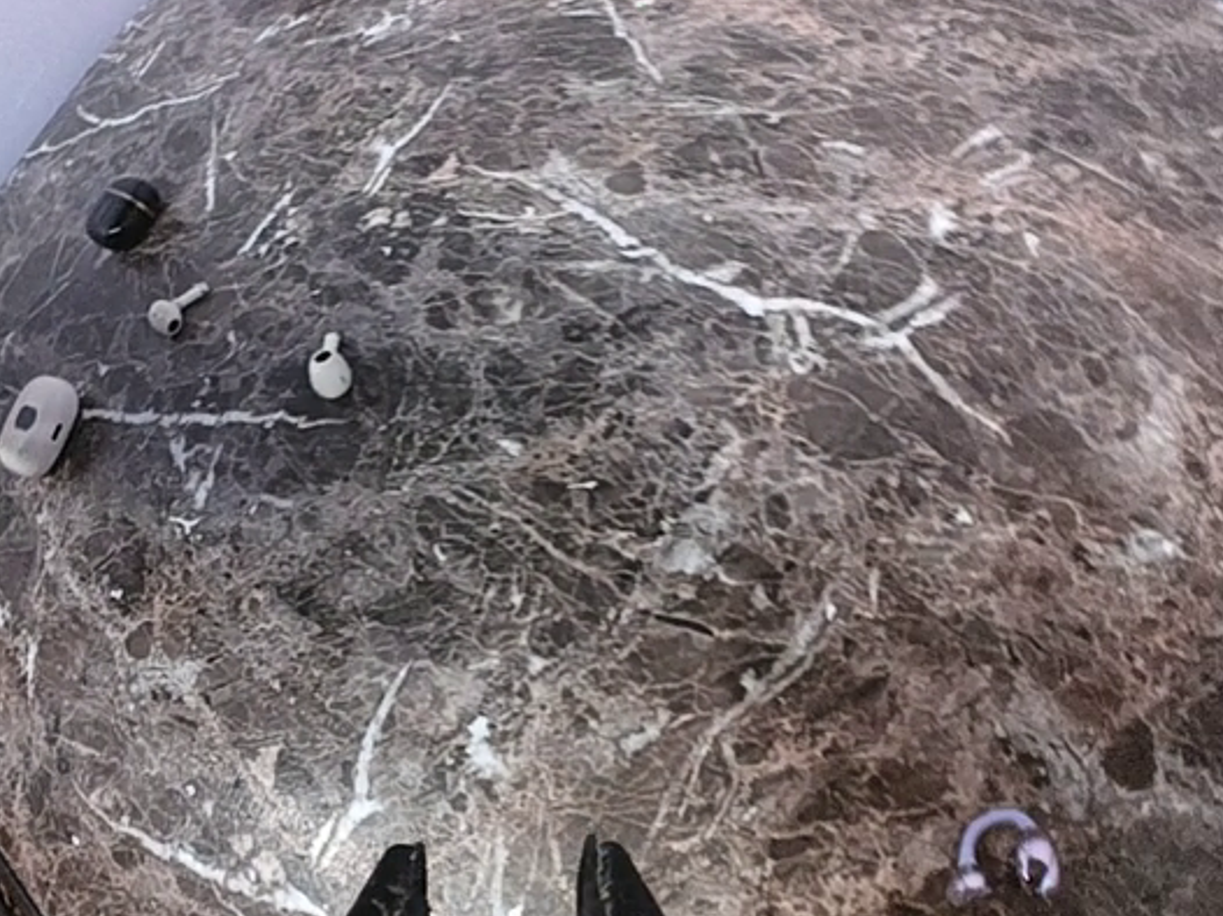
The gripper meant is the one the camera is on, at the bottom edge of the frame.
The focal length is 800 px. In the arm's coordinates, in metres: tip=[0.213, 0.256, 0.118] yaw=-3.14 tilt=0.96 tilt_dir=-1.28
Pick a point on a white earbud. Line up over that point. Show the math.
White earbud: pixel (166, 315)
Spot straight below the gripper: (667, 853)
Gap right in the image ≈ -0.212 m
Gap up in the image ≈ 0.227 m
Image right, in the arm's axes = (cos(yaw), sin(yaw)) = (cos(-3.14), sin(-3.14)) = (-1.000, -0.002)
Image up, in the arm's axes = (-sin(yaw), cos(yaw)) = (0.002, -1.000)
Move = gap right * image right + gap up * image up = -0.212 * (-1.000, -0.002) + 0.227 * (0.002, -1.000) = (0.212, -0.227) m
Goal = tip + move = (0.213, 0.256) + (0.212, -0.227) = (0.425, 0.029) m
Distance to move = sqrt(0.212^2 + (-0.227)^2) = 0.311 m
Lined up to begin with (within 0.02 m)? 0.311 >= 0.02, so no
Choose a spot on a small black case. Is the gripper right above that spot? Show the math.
Small black case: pixel (119, 222)
Spot straight below the gripper: (667, 853)
Gap right in the image ≈ -0.270 m
Gap up in the image ≈ 0.309 m
Image right, in the arm's axes = (cos(yaw), sin(yaw)) = (cos(-3.14), sin(-3.14)) = (-1.000, -0.002)
Image up, in the arm's axes = (-sin(yaw), cos(yaw)) = (0.002, -1.000)
Move = gap right * image right + gap up * image up = -0.270 * (-1.000, -0.002) + 0.309 * (0.002, -1.000) = (0.271, -0.308) m
Goal = tip + move = (0.213, 0.256) + (0.271, -0.308) = (0.484, -0.052) m
Distance to move = sqrt(0.271^2 + (-0.308)^2) = 0.410 m
Lined up (within 0.02 m)? 0.410 >= 0.02, so no
